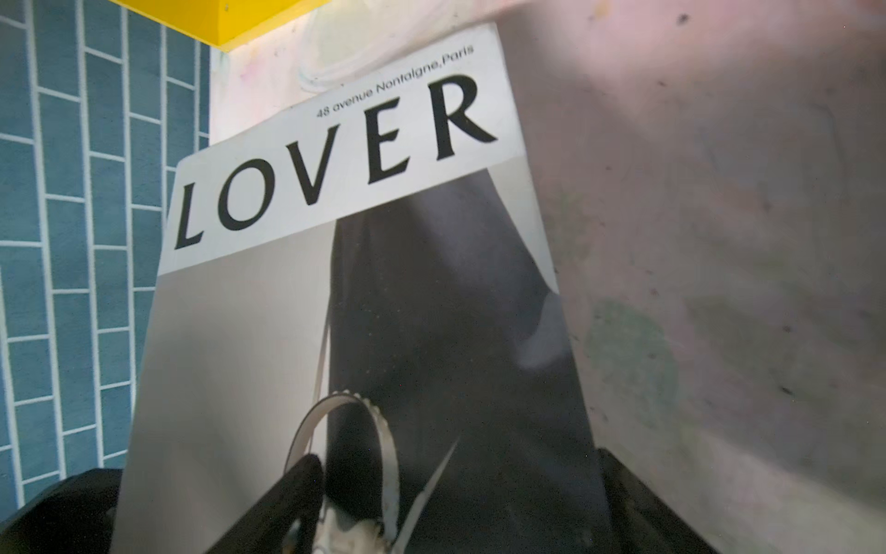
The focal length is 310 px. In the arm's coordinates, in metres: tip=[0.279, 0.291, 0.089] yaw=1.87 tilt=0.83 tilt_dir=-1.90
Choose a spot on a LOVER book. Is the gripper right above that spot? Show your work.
LOVER book: pixel (365, 158)
Going straight down, the gripper lands at: (447, 468)
Offset right in the image ≈ -0.039 m
Offset up in the image ≈ 0.096 m
Image right, in the arm's axes = (cos(yaw), sin(yaw)) = (cos(1.87), sin(1.87)) = (-0.295, 0.956)
Image up, in the arm's axes = (-sin(yaw), cos(yaw)) = (-0.956, -0.295)
Move = offset right × image right + offset up × image up = -0.039 × (-0.295, 0.956) + 0.096 × (-0.956, -0.295) = (-0.080, -0.066) m
Goal = tip + move = (0.279, 0.291) + (-0.080, -0.066) = (0.199, 0.225) m
Distance to move = √((-0.080)² + (-0.066)²) = 0.104 m
Lined up (within 0.02 m)? 0.104 ≥ 0.02, so no
